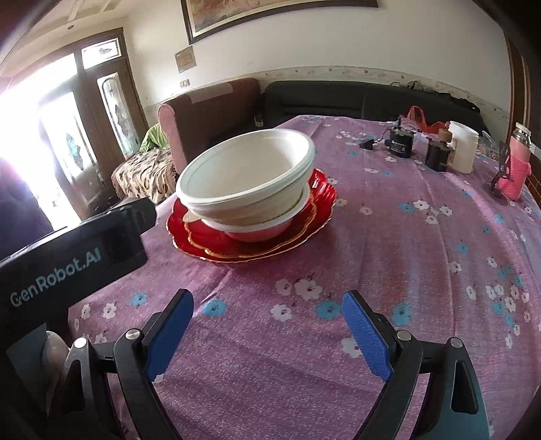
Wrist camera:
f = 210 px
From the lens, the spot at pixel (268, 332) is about 16.7 cm away.
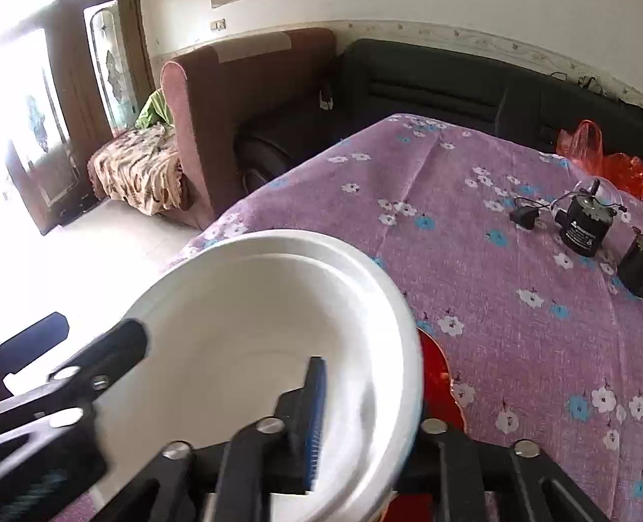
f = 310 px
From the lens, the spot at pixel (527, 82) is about 93.6 cm away.
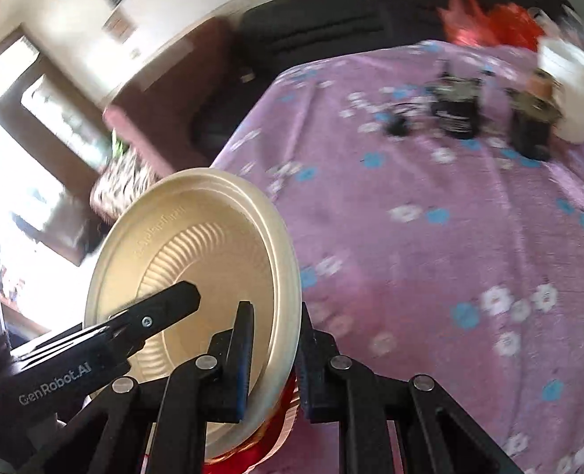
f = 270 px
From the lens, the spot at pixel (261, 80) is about 127.3 cm away.
